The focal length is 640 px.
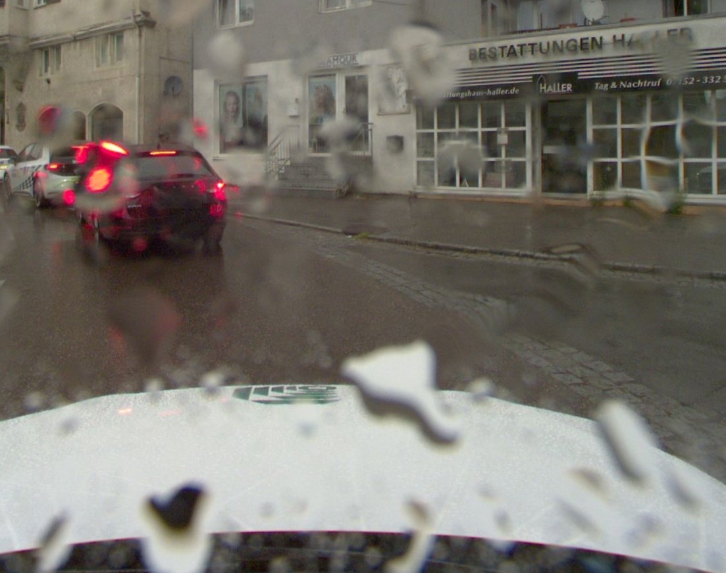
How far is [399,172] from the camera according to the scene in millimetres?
16053

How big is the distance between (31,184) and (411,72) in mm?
9628

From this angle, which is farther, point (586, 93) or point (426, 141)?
point (426, 141)

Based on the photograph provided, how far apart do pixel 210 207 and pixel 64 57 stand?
1893 cm

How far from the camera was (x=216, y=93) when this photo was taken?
61.1ft

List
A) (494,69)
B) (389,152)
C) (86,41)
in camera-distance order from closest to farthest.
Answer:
(494,69)
(389,152)
(86,41)

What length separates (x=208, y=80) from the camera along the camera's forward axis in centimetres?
1856

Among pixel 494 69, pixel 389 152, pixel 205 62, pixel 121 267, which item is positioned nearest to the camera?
pixel 121 267

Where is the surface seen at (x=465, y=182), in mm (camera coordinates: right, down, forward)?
(2364, -2453, 15405)

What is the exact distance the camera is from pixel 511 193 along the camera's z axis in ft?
47.5

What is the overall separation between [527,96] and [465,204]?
271cm

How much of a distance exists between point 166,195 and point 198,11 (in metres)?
13.0

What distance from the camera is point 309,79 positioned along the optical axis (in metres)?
17.1

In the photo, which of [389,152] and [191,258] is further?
[389,152]

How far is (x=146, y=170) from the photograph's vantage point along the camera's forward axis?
25.6 ft

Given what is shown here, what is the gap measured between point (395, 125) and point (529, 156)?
3.45 metres

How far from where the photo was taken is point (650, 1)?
853 inches

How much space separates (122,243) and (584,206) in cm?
955

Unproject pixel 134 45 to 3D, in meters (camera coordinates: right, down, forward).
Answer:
(-7.92, -8.10, 20.22)

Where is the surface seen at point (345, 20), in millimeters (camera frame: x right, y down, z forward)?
(-433, -6844, 15949)

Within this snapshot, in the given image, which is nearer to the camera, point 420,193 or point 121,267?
point 121,267

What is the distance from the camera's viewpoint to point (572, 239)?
957 centimetres

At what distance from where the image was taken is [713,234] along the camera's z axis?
10434 millimetres
